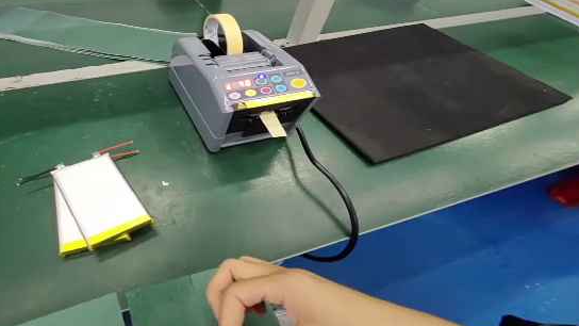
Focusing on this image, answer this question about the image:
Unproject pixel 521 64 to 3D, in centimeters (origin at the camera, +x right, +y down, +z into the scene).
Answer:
(42.6, -25.4, 73.6)

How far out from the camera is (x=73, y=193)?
30.5 cm

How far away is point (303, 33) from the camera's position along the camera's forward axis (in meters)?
0.596

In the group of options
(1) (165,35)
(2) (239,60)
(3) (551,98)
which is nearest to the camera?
(2) (239,60)

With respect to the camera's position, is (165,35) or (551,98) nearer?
(165,35)

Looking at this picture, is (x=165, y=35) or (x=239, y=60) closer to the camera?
(x=239, y=60)

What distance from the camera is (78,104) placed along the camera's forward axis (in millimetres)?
413

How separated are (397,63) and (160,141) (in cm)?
46.6

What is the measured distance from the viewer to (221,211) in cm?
38.2

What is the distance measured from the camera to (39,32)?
0.487m

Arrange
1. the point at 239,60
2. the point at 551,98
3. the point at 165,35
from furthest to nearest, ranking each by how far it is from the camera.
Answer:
the point at 551,98 → the point at 165,35 → the point at 239,60

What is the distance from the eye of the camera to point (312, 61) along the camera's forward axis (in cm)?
59.6

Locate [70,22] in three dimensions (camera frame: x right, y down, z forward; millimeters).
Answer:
(-411, -352, 513)

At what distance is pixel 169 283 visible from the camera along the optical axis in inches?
12.71

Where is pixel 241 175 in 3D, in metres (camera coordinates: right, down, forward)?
(-0.060, 0.020, 0.421)

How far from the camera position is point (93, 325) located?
28.6 centimetres

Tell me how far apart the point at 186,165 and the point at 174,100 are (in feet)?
0.470

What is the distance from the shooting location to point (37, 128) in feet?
1.228

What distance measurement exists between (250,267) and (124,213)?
0.448 feet

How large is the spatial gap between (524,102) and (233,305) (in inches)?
25.26

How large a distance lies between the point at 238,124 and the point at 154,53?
0.293m

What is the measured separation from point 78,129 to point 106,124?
0.038 meters
